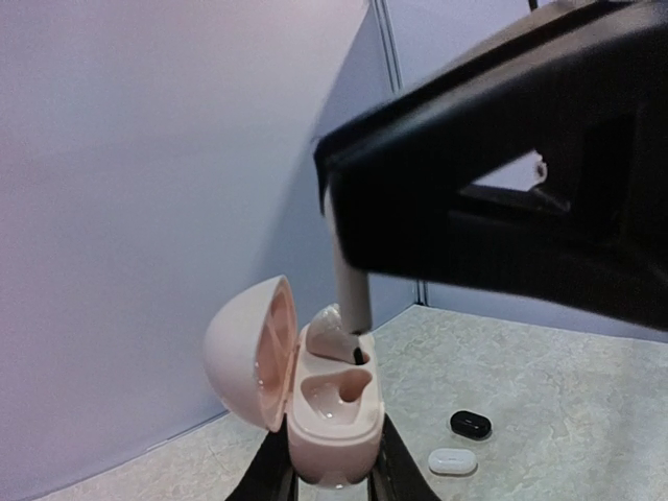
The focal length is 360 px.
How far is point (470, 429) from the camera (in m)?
0.454
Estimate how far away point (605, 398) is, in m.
0.434
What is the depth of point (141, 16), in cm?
47.2
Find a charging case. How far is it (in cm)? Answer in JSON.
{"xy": [263, 373], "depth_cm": 6.7}
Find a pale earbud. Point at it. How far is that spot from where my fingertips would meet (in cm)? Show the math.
Where the fingertips would meet: pixel (332, 430), depth ≈ 9.3 cm
Pale earbud: pixel (328, 341), depth ≈ 8.3 cm
Ahead = object depth − fingertip depth = 8.3 − 9.3 = -1.0 cm
Right of the fingertips ≈ -0.1 cm
Down from the fingertips ≈ -3.0 cm
Straight-line distance = √(ahead² + right² + down²) = √((-1.0)² + (-0.1)² + (-3.0)²) = 3.2 cm
